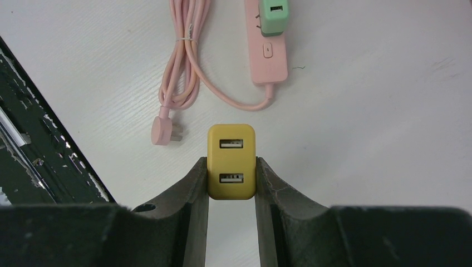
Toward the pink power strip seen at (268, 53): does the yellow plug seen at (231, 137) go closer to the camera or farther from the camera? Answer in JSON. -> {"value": "farther"}
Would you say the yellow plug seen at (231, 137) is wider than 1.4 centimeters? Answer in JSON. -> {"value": true}
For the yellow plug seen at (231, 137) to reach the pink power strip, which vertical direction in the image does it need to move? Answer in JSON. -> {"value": "up"}
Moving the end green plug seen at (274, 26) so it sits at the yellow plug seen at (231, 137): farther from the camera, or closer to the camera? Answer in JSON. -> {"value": "closer"}
